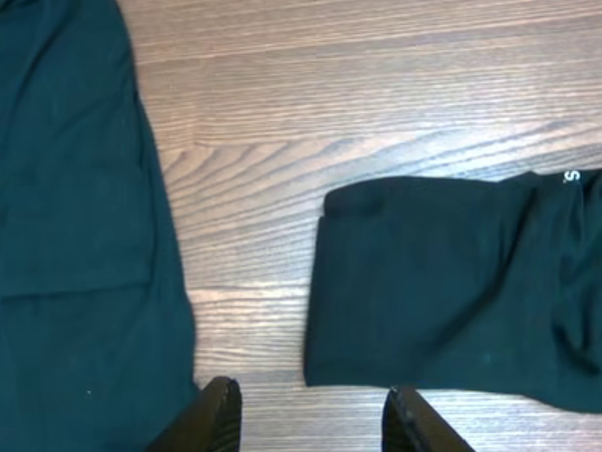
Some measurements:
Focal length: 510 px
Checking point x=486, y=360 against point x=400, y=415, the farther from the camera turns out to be point x=486, y=360.
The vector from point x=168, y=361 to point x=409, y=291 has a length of 20 cm.
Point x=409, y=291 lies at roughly 40 cm from the camera.
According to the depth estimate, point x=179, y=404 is 40 cm from the camera.
